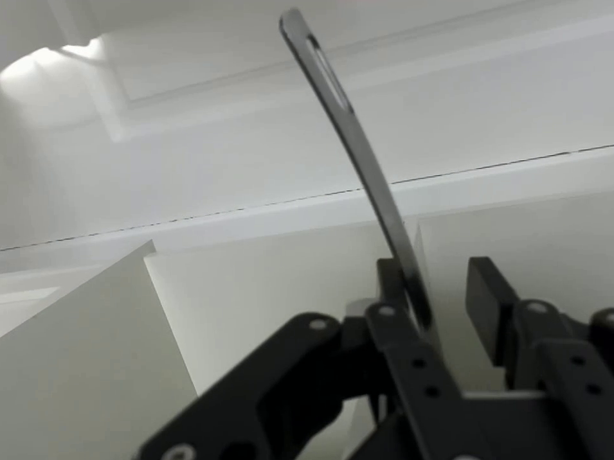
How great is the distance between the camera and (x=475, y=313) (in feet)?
0.52

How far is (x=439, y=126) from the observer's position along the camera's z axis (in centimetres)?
50.1

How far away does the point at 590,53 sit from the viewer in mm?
440

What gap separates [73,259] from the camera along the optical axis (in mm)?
673

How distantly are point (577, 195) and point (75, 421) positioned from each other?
39.9 cm

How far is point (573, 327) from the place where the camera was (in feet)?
0.39

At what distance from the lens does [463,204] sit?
1.711 ft

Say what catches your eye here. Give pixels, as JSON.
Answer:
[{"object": "spatula handle", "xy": [366, 154]}]

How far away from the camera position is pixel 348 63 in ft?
1.63

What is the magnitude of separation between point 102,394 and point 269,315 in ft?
0.47

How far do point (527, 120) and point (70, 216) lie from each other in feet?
1.90

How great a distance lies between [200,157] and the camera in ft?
1.89

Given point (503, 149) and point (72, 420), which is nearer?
point (72, 420)

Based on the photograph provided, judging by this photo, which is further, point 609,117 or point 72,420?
point 609,117

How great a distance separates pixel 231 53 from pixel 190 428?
489 mm

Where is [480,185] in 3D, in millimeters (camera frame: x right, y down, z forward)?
(193, -50, 510)

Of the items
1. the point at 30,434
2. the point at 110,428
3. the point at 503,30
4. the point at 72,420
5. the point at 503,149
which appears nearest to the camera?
the point at 30,434

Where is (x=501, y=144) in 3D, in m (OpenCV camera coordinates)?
(0.210, -0.093, 0.494)
